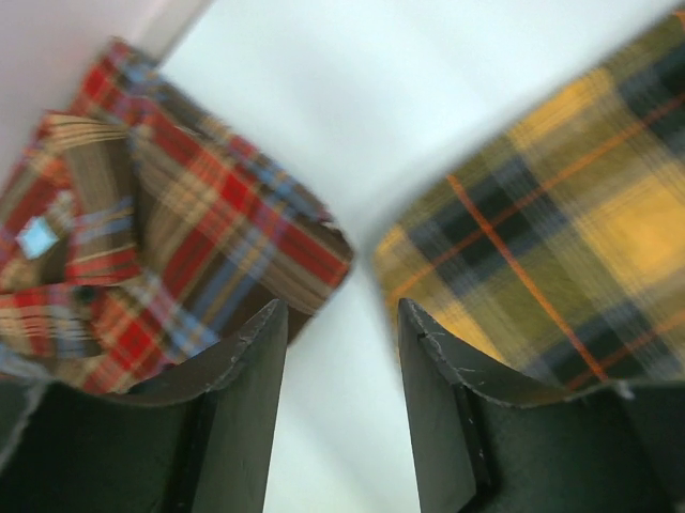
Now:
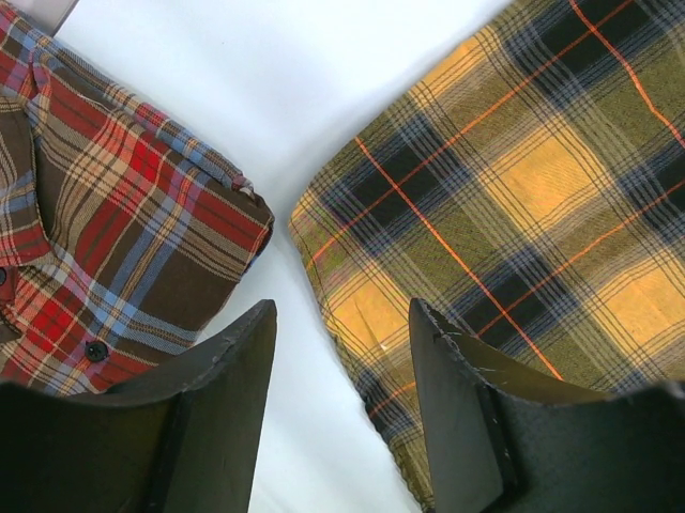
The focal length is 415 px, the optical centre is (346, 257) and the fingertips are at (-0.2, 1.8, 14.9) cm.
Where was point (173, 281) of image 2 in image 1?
[252, 311]
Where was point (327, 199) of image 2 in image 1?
[412, 236]
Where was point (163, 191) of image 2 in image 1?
[249, 222]
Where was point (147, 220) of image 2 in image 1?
[231, 250]
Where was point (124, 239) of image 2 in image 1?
[209, 267]
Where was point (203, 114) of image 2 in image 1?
[292, 148]
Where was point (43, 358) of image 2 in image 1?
[120, 376]
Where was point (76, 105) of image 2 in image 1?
[175, 135]
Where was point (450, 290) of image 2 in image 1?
[537, 339]
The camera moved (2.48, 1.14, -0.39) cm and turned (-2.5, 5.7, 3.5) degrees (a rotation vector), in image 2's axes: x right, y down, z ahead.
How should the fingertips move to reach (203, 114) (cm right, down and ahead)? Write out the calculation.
Match in image 1: (292, 148)
Lens distortion: small
Without the rotation = (292, 148) rotated by (2.5, -5.7, -3.5) degrees = (241, 131)
Parallax in x = 241 − 203 = 38 px
Pixels from centre = 241 − 346 = -105 px
Depth = (focal length × move right − pixels from centre × move ahead) ÷ parallax = (415 × 2.48 − (-105) × (-0.39)) ÷ 38 = (1029.2 − 40.95) ÷ 38 = 988.25 ÷ 38 = 26.0 cm
Right of the camera = (x − centre x) × depth ÷ focal length = (203 − 346) × 26.0 ÷ 415 = -9.0 cm
Down from the camera = (y − centre y) × depth ÷ focal length = (114 − 257) × 26.0 ÷ 415 = -9.0 cm
Offset = (right, down, depth) − fingertips = (-9.0, -9.0, 26.0) − (-0.2, 1.8, 14.9) = (-8.8, -10.8, 11.1) cm
Is that point where the fingertips would close? no
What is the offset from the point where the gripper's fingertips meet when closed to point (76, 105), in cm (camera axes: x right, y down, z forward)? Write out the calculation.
Match in image 1: (175, 135)
Lens distortion: small, but the shift is too small to rely on once the turn is undone
Depth by eye ≈ 23.4 cm
Right of the camera ≈ -15.5 cm
Down from the camera ≈ -8.7 cm
Offset = (right, down, depth) − fingertips = (-15.5, -8.7, 23.4) − (-0.2, 1.8, 14.9) = (-15.3, -10.5, 8.5) cm
Is that point where the fingertips would close? no
